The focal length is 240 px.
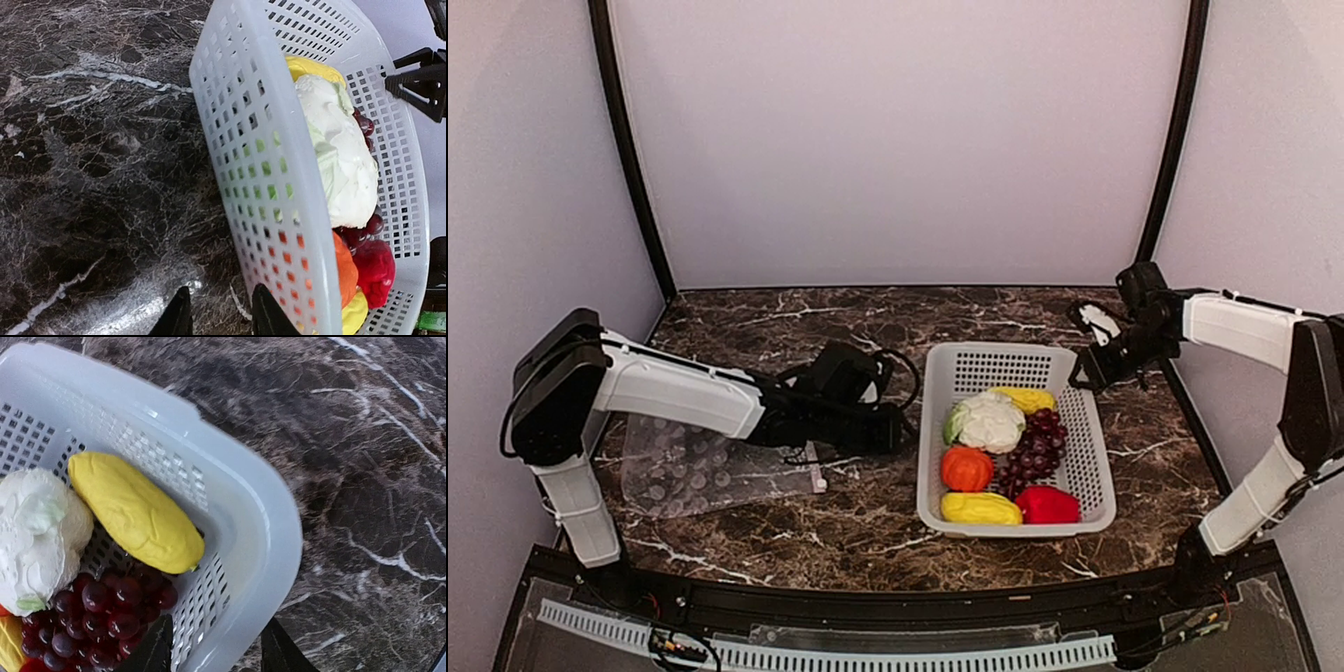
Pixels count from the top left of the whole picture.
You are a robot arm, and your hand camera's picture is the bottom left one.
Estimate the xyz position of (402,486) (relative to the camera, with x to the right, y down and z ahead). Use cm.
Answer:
(16.3, -1.6, 16.4)

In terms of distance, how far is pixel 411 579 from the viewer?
15.7 centimetres

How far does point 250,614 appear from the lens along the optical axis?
0.243 ft

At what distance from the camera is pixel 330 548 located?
0.171m

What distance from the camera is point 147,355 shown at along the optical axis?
0.677ft

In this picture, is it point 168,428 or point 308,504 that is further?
point 308,504

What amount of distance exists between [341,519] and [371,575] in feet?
0.185

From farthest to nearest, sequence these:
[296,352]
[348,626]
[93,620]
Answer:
[296,352]
[348,626]
[93,620]

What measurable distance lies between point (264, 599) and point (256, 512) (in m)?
0.029

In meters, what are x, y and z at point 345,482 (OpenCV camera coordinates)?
(0.103, -0.018, 0.172)

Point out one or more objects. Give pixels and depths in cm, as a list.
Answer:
- grapes [104,609]: 12.5 cm

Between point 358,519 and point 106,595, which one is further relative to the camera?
point 358,519

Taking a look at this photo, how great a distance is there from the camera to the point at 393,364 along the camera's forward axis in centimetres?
16.9

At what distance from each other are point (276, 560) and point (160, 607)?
0.102 metres

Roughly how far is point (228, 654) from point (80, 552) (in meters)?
0.130

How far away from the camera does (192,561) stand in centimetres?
13.3

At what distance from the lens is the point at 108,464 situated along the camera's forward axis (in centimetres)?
13.6

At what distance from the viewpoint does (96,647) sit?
0.120 m
